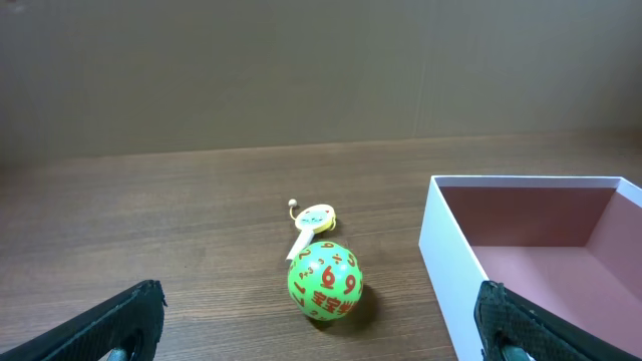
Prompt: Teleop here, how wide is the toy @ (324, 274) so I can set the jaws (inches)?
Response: around 2.4 in

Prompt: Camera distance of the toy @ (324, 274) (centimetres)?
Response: around 25.7 cm

